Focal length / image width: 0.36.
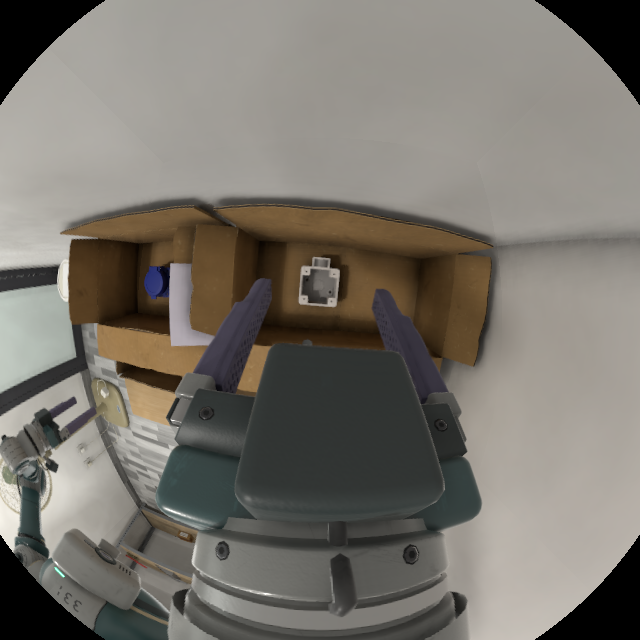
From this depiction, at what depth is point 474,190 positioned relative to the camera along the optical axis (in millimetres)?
97

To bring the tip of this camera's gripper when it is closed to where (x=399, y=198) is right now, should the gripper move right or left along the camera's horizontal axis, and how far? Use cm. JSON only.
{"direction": "right", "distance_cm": 5.3}

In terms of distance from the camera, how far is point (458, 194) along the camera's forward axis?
109mm

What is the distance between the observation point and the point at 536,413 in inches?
4.90

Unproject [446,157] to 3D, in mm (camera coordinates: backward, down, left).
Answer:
(-75, -73, -57)

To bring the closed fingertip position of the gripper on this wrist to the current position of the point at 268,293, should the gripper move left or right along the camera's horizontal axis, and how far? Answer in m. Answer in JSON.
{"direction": "left", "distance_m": 0.038}

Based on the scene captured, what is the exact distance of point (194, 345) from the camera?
24.1 centimetres

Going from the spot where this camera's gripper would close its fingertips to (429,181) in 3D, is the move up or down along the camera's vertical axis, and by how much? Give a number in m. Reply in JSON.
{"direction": "up", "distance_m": 0.058}

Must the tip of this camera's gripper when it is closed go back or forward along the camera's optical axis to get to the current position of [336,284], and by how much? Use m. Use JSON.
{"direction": "forward", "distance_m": 0.162}

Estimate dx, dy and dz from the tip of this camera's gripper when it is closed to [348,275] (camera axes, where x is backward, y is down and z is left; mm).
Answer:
(-192, -51, -43)

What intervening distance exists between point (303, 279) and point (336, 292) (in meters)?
0.062

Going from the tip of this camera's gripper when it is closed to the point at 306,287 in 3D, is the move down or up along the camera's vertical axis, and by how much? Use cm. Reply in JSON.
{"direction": "up", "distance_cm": 3.1}

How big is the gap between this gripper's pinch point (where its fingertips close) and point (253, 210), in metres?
0.094

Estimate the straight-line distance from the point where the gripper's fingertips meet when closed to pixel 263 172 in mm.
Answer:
93

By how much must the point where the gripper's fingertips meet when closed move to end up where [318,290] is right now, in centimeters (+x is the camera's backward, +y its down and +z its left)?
(-19.2, -2.7, 0.5)

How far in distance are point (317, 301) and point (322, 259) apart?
7.0 centimetres

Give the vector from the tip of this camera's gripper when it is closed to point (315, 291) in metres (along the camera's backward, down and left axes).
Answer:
(-0.193, -0.025, 0.009)

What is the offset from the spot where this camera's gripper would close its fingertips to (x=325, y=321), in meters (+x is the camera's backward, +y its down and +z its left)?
(-0.205, 0.022, -0.007)

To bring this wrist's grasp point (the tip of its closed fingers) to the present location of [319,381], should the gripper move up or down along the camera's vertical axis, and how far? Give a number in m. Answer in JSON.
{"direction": "down", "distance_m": 0.031}
